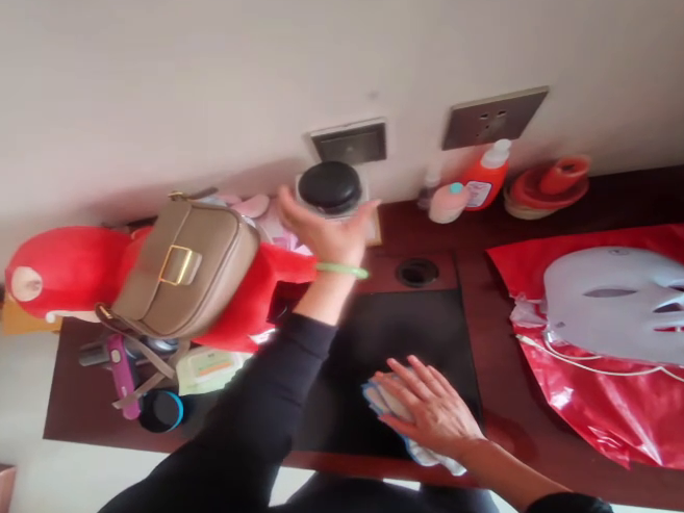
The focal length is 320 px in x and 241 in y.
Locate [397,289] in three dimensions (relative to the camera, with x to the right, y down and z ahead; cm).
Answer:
(9.3, 8.0, 59.8)

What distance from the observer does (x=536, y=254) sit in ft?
1.89

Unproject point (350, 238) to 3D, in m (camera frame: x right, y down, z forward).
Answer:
(0.007, -0.026, 0.395)

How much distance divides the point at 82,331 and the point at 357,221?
0.65 meters

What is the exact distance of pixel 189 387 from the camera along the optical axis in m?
0.50

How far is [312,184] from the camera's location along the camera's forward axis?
424 mm

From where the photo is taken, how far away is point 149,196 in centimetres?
49.7

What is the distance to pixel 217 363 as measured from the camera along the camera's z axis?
19.78 inches

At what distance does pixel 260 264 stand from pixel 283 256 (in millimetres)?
48

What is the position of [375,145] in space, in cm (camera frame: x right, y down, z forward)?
(3.6, -18.4, 44.6)

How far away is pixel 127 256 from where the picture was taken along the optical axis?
0.46 m

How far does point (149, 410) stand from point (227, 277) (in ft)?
1.53

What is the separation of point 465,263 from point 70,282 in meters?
0.63

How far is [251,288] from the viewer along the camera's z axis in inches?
17.34

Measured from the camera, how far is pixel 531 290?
0.56 meters

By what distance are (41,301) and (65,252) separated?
0.10 meters

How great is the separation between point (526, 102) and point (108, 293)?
61.2 centimetres

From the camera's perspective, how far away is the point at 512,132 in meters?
0.48
